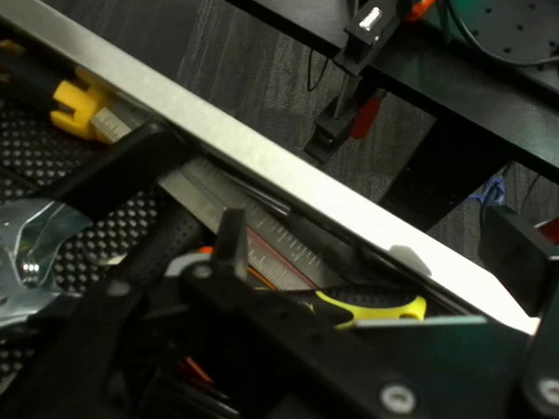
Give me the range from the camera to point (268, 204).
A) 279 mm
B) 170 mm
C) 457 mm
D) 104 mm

A

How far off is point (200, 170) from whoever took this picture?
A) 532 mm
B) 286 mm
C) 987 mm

B

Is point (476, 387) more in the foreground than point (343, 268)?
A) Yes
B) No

A

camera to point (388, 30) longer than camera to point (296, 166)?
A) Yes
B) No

A

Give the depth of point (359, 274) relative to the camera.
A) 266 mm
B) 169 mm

A

